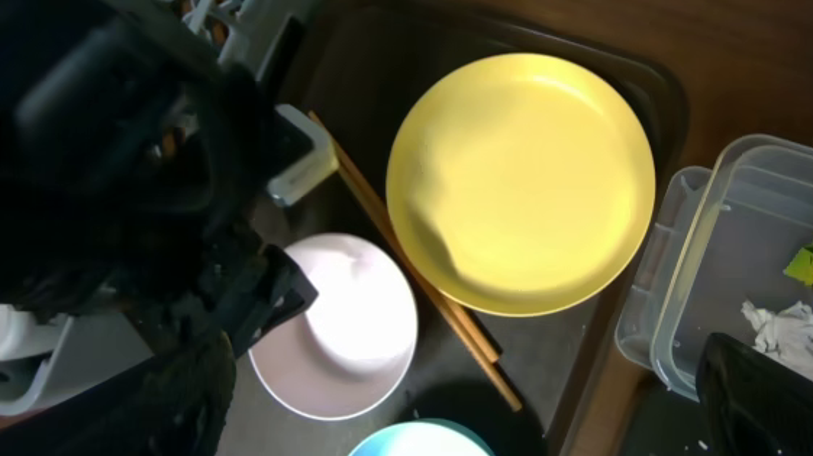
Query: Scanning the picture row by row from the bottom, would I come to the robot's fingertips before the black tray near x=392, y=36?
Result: Yes.
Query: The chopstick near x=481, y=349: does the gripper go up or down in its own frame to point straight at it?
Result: Go down.
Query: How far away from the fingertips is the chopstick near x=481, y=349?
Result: The gap is 10 in.
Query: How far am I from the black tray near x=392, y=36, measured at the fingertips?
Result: Distance is 13 in.
